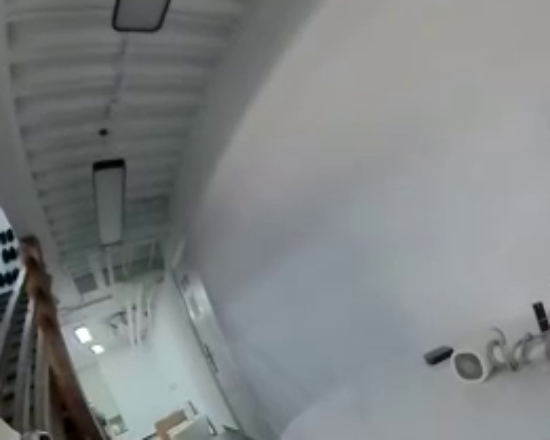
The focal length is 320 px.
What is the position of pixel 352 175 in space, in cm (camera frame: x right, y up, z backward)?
(25.9, 16.0, -112.6)

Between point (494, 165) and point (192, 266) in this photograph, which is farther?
point (192, 266)

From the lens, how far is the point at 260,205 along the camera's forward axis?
68.72 inches

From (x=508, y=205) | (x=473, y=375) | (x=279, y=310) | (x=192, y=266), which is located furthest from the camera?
(x=192, y=266)

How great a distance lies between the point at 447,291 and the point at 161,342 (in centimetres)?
607.2

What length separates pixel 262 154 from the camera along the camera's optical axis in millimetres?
1655

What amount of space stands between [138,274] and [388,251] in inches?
147.96

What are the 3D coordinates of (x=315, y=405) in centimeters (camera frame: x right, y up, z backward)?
(7.4, -46.7, -73.9)

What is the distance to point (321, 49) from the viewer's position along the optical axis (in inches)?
47.88

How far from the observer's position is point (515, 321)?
60.4 centimetres

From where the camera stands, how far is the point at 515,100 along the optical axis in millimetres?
618

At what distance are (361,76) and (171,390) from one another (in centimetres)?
614.8

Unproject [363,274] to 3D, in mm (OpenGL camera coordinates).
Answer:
(311, -193, -1133)

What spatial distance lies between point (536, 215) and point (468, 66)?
427 mm

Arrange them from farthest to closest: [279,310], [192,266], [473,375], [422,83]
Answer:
[192,266]
[279,310]
[422,83]
[473,375]

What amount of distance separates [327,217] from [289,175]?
0.297m

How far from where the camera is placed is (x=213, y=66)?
208.5 centimetres

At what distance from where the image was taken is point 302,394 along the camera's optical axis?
5.701 ft

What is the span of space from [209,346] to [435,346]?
9.190 ft

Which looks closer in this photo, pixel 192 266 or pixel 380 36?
pixel 380 36

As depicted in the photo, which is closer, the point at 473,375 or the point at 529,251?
the point at 473,375

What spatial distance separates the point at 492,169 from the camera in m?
0.679

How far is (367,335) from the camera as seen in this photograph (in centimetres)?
115.3
